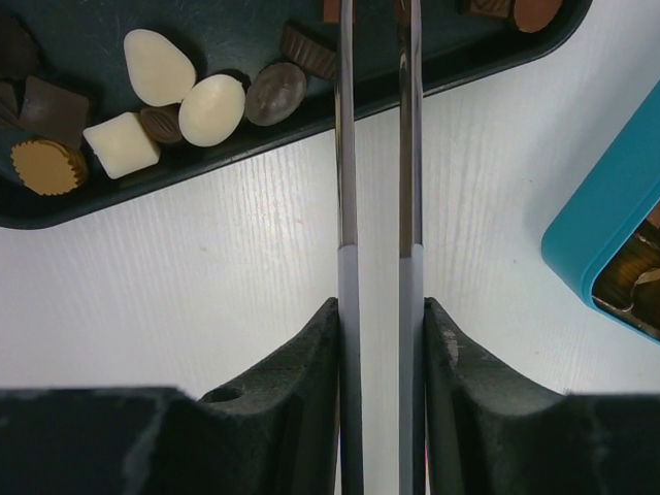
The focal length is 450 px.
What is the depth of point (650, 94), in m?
0.267
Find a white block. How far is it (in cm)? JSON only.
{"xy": [125, 149], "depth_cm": 22.4}
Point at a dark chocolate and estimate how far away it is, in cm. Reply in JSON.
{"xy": [55, 112], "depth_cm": 21.3}
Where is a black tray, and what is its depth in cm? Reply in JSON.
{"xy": [225, 31], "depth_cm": 22.4}
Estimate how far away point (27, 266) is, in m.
0.264
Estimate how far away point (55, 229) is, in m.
0.256
